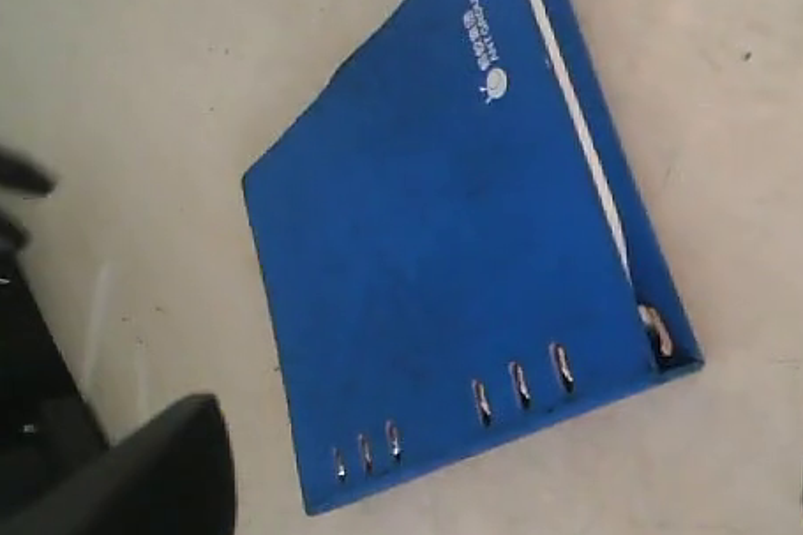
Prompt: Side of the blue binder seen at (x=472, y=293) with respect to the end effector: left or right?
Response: Left.

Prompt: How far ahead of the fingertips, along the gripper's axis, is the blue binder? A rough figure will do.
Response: Roughly 15 centimeters.

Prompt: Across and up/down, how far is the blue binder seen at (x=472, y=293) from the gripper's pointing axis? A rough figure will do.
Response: Left 1 centimeter and down 5 centimeters.

